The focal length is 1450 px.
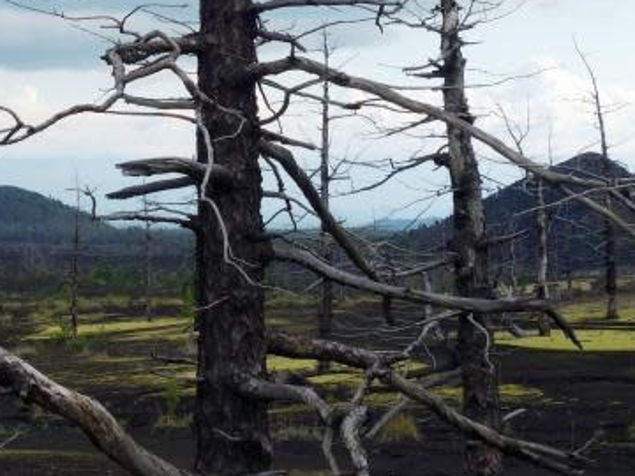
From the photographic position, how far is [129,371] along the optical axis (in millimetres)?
37041

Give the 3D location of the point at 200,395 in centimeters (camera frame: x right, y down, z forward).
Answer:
(-60, 81, 738)

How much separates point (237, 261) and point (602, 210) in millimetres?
1741

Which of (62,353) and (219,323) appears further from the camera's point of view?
(62,353)

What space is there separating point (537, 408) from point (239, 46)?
22.7 metres

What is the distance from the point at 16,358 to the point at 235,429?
133cm

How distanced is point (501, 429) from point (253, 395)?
1125 cm

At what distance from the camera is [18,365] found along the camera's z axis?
629 cm

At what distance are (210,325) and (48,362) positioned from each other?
34.1 metres

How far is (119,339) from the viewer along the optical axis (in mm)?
47147

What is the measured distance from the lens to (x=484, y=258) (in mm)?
16853

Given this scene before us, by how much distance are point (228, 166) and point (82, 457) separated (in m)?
18.1

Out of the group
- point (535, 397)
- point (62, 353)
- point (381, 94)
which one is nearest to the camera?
point (381, 94)

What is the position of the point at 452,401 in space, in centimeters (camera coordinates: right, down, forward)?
(269, 325, 2900)

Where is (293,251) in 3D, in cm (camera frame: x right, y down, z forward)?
(-12, 7, 750)

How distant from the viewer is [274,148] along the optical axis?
24.3 ft

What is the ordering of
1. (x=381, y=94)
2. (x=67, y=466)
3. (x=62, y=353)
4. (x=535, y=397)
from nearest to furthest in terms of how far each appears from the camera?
1. (x=381, y=94)
2. (x=67, y=466)
3. (x=535, y=397)
4. (x=62, y=353)

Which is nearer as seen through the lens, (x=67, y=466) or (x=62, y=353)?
(x=67, y=466)

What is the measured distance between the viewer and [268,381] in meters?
7.15

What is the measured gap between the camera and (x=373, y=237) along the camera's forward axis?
10778 millimetres

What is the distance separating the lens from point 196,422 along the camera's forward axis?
7508 millimetres

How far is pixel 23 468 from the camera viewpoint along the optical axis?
22.8 metres
